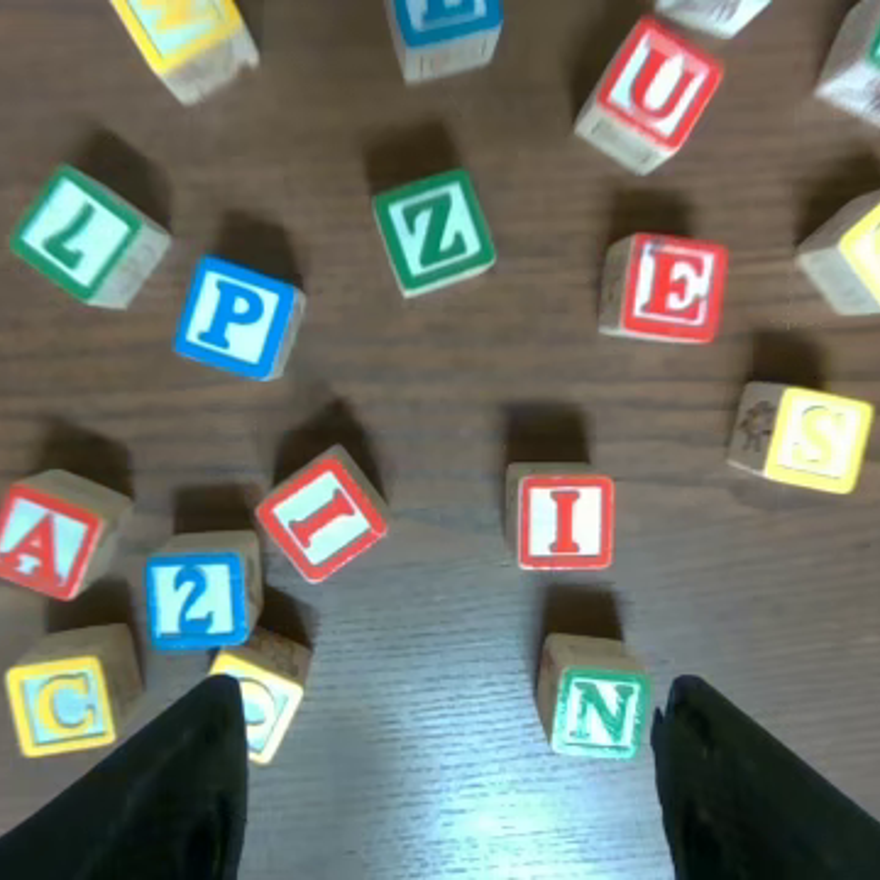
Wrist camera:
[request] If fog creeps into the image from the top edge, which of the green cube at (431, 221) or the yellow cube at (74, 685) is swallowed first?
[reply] the green cube
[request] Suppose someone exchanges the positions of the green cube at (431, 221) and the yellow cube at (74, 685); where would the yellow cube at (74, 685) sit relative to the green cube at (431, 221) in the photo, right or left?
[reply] right
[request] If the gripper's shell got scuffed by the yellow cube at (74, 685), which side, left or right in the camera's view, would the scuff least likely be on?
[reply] right
